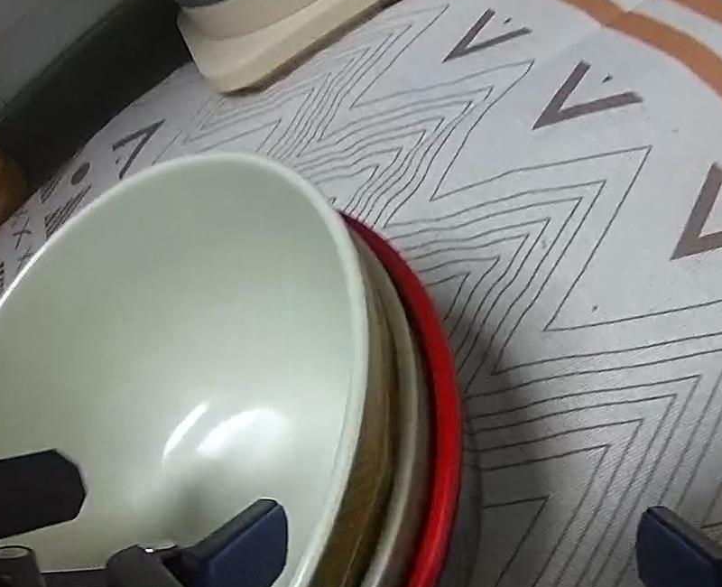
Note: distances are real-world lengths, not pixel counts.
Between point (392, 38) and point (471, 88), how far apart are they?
3.00 inches

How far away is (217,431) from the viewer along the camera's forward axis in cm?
19.4

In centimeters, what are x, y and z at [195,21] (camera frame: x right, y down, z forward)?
(-11.1, -17.6, 40.2)

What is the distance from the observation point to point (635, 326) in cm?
20.9

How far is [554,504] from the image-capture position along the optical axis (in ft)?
0.628

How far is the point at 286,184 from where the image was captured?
13.6 centimetres

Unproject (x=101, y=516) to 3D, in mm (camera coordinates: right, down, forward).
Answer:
(-82, 66, 187)

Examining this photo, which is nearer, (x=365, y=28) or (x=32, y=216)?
(x=365, y=28)

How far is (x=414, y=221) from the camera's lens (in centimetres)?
27.5

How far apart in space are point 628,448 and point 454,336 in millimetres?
76

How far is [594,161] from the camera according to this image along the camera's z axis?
0.823 feet

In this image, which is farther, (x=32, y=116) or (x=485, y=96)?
(x=32, y=116)

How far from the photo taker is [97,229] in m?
0.174

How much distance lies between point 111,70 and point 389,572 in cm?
48.8

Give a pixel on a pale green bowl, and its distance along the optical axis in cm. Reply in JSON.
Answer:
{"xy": [171, 342], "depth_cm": 19.0}

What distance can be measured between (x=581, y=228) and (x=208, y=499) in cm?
16.0

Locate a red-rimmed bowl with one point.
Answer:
(441,387)

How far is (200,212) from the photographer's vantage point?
6.52 inches

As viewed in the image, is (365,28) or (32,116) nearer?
(365,28)
